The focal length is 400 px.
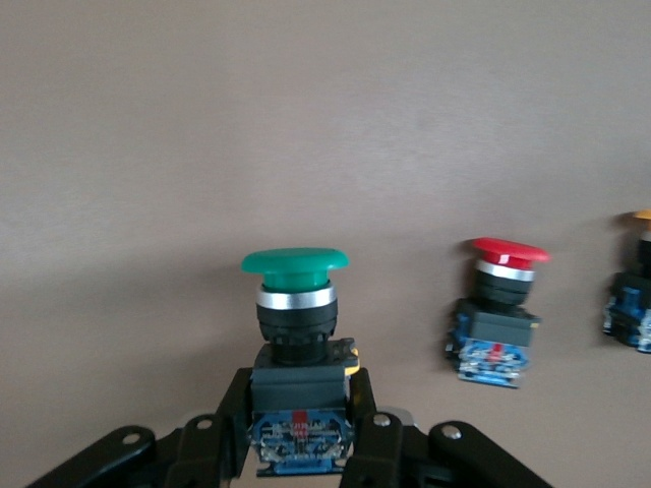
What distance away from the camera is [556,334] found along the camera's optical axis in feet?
0.768

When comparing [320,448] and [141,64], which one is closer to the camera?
[320,448]

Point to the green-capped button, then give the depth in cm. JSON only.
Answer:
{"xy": [295, 281], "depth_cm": 13.8}

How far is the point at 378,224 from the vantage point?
0.746 ft

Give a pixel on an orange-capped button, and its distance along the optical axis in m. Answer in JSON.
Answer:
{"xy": [636, 296], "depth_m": 0.214}

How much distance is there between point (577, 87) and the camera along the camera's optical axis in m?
0.221

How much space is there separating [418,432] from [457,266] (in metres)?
0.130

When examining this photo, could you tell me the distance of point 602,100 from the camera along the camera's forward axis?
22.1cm

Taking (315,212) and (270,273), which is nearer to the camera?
(270,273)

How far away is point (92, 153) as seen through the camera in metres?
0.223

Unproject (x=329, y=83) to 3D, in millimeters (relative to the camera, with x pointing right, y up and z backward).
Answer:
(1, 91, -220)

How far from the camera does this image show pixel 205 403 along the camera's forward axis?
0.778 ft

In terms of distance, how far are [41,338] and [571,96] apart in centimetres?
34.0

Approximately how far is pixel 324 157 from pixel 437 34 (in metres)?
0.093

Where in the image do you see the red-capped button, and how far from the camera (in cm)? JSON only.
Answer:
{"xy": [497, 305], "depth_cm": 20.9}

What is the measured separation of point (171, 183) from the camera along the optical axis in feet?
0.739

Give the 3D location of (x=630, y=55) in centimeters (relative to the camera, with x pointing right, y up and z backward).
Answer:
(16.9, 10.7, -21.9)

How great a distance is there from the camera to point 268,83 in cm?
22.0

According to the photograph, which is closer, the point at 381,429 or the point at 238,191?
the point at 381,429

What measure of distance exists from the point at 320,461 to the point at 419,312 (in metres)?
0.117
